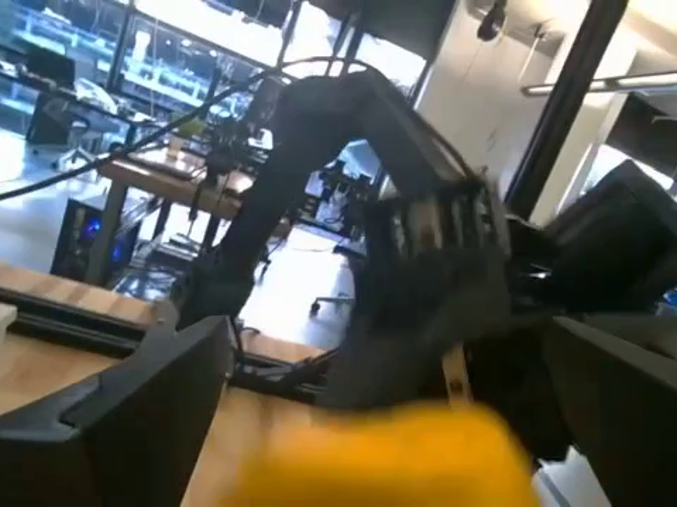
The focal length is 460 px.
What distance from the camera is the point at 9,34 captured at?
12.255ft

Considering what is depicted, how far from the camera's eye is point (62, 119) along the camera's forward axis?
3.838 meters

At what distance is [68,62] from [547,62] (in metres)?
3.999

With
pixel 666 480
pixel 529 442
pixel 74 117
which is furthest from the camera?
pixel 74 117

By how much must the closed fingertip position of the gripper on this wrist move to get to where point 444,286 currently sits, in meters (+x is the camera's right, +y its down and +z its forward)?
(0.025, -0.008, 0.054)

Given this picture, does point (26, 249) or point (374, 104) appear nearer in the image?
point (374, 104)

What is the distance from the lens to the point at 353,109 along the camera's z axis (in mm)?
395

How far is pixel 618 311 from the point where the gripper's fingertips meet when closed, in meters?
0.154

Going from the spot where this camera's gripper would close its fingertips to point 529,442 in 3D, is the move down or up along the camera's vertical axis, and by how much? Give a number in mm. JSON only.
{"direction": "down", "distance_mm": 56}

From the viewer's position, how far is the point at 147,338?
0.619m

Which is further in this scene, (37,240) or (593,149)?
(593,149)

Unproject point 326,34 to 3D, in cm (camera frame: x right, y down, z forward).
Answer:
(-9.9, -186.0, 388.5)

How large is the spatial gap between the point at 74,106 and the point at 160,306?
12.492ft

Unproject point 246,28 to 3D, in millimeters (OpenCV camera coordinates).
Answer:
(-770, -1883, 3850)

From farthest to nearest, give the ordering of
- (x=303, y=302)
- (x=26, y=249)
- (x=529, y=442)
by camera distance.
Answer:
(x=303, y=302) > (x=26, y=249) > (x=529, y=442)

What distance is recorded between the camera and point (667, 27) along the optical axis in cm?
323.7

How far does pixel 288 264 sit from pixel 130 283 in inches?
60.56

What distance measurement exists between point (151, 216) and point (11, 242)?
2.490 feet

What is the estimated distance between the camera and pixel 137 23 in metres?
3.801

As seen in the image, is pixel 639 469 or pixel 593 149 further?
pixel 593 149

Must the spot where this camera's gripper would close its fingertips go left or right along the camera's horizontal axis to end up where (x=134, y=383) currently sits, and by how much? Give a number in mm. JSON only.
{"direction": "left", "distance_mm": 45}

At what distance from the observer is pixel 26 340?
0.569 meters

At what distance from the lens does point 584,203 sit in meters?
0.242

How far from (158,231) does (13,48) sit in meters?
2.314

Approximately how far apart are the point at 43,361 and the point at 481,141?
4.060 metres

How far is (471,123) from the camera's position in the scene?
4.067 m

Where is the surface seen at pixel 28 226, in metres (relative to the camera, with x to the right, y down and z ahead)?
(-1.935, -0.172, 2.899)
